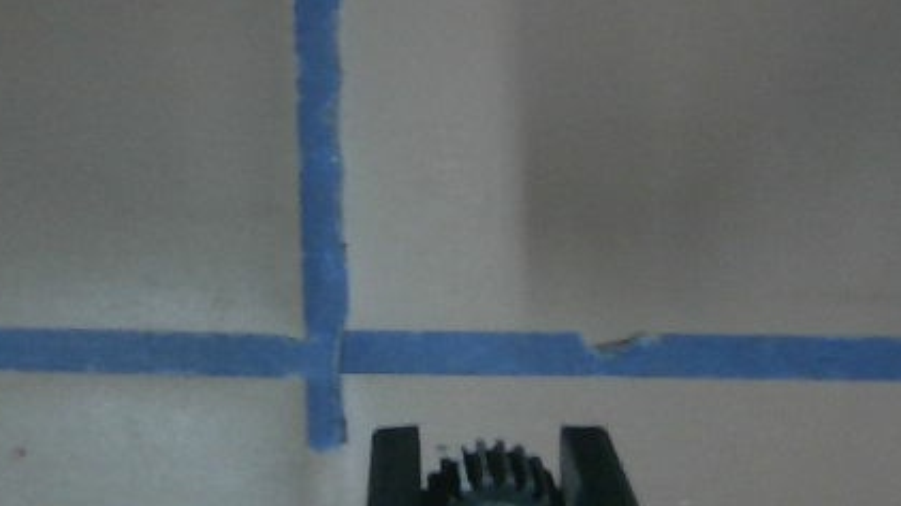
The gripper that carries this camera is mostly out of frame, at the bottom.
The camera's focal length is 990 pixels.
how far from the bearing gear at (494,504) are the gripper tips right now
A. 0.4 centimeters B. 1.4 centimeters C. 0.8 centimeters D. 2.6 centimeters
D
